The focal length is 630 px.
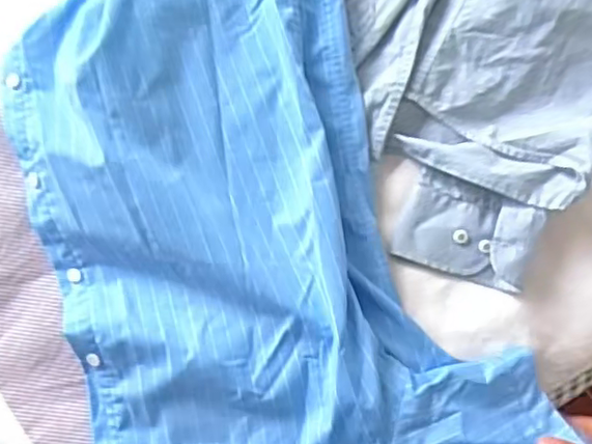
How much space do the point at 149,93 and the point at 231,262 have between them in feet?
0.475

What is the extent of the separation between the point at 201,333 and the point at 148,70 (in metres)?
0.205

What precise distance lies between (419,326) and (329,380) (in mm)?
89

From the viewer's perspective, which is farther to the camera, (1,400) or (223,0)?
(223,0)

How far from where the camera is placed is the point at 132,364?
0.468 m

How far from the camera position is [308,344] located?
0.481m

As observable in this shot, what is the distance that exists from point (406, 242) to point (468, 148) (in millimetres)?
85

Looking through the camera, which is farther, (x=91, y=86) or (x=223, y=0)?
(x=223, y=0)

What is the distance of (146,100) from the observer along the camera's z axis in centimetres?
49.3

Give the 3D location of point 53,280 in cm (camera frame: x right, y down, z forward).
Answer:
(-20.0, 4.9, 49.7)

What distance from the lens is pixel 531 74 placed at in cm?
53.1

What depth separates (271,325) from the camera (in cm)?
48.6

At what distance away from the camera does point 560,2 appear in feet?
1.678

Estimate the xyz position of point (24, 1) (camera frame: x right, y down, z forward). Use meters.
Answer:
(-0.230, -0.181, 0.543)

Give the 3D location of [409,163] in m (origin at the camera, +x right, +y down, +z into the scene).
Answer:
(0.089, -0.044, 0.545)

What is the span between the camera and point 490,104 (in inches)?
21.19

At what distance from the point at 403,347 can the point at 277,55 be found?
0.250m

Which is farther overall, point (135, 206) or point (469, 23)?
point (469, 23)

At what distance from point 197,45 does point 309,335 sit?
24.5cm

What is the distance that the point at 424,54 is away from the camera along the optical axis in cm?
53.6

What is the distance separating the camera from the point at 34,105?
1.642 feet
